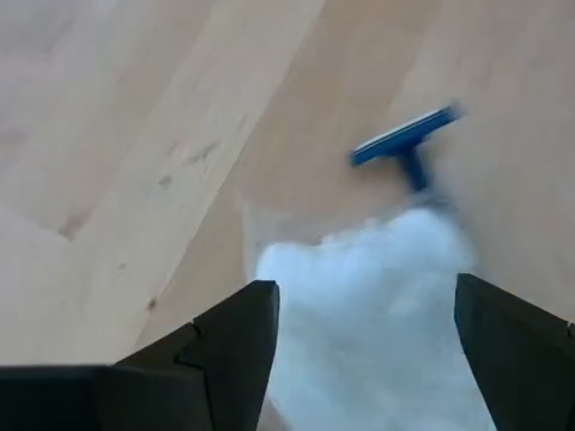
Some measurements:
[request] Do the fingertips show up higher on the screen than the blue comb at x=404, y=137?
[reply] No.
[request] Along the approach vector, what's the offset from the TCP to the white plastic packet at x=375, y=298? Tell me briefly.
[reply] Around 1.2 centimeters forward.
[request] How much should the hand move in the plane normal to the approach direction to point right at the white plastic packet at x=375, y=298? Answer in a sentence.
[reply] Shift 0.5 centimeters to the right and 1.1 centimeters down.
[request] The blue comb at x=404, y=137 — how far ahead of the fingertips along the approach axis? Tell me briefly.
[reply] Still 4.6 centimeters.
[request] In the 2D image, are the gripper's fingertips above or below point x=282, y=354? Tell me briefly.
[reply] In the 2D image, the gripper's fingertips are above point x=282, y=354.
